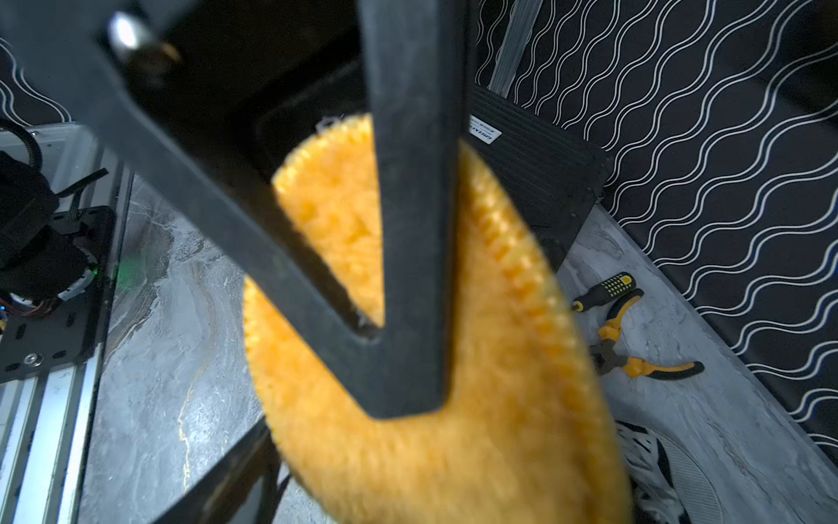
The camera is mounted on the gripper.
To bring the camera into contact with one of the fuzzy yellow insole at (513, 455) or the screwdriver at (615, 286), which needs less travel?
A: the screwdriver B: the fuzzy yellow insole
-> B
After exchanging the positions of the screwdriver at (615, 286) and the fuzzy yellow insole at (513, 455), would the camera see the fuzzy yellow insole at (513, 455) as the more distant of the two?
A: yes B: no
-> A
